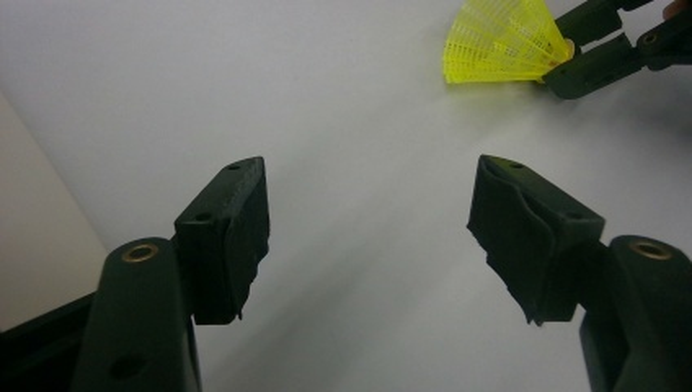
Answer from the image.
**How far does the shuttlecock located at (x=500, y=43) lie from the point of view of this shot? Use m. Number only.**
0.191

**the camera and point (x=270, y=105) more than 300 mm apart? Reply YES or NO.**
NO

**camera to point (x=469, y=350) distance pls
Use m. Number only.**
0.153

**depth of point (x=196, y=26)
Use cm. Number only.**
20.7

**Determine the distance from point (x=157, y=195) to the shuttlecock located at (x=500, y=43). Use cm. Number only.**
19.2

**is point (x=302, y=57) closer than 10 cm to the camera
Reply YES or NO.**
NO

